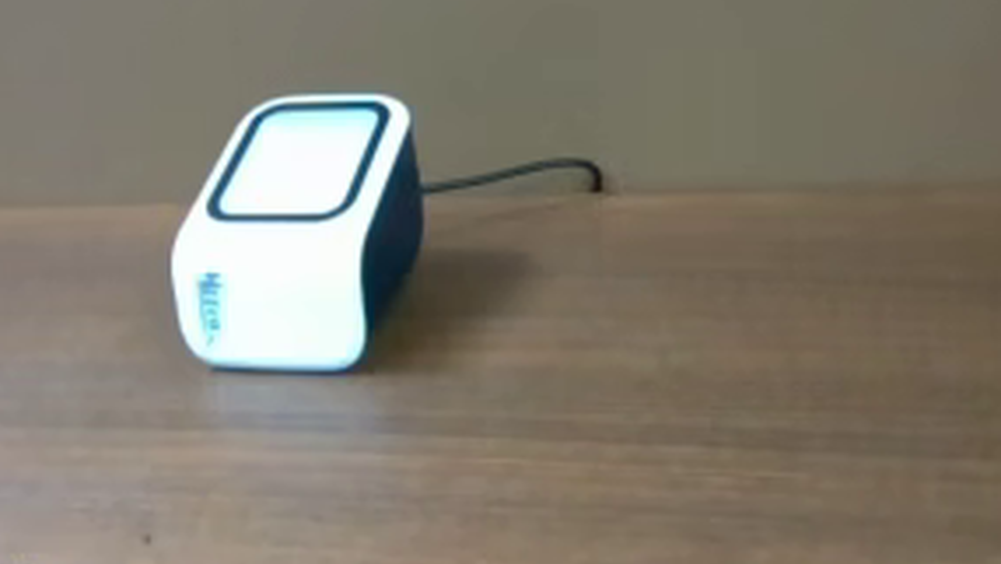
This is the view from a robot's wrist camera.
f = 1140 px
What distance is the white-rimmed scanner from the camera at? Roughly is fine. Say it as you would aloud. Four hundred eighty millimetres.
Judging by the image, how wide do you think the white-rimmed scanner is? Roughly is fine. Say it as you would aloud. One hundred ten millimetres.
